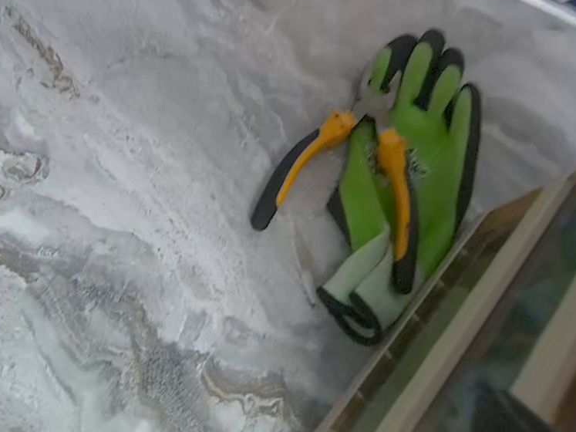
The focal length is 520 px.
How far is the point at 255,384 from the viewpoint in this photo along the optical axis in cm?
33.3

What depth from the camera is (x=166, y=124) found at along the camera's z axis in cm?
35.8

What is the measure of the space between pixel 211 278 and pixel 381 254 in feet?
0.37

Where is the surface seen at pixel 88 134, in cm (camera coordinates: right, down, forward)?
(-13.8, -5.3, 33.8)

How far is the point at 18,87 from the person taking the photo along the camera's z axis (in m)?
0.33

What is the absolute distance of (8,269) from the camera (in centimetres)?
30.4

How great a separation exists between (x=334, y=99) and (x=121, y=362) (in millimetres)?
233

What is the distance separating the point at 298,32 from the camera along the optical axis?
412mm

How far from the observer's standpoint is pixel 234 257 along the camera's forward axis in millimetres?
349

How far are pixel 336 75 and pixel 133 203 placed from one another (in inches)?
7.38

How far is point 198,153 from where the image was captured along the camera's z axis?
35.9cm

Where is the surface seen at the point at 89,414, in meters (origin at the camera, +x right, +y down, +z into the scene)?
(-0.114, 0.103, 0.300)

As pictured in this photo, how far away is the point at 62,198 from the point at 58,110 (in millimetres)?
59

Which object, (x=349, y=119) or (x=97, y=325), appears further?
(x=349, y=119)

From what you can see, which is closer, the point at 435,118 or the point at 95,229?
the point at 95,229

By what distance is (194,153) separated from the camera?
35.9 cm

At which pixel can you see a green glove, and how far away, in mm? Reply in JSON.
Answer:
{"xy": [421, 168], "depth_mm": 396}

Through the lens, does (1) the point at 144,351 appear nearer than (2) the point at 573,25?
Yes
